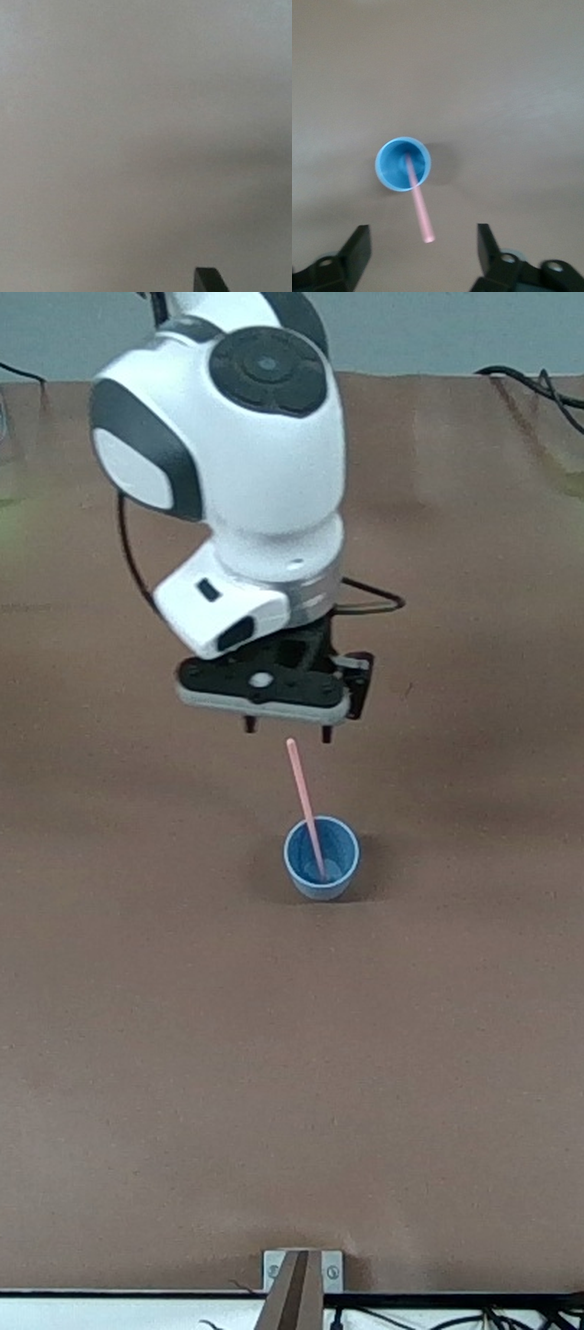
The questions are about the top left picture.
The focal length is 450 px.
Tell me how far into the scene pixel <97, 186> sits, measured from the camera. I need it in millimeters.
612 millimetres or so.
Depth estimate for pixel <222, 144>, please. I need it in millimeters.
Depth: 621 millimetres.
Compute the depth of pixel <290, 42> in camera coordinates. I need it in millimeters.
Close to 603 millimetres.
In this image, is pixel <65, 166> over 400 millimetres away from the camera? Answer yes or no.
Yes.
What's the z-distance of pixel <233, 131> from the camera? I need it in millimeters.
It's about 619 millimetres away.
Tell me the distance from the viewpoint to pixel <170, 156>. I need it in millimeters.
Somewhere near 616 millimetres.
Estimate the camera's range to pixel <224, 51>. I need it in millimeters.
About 595 millimetres from the camera.
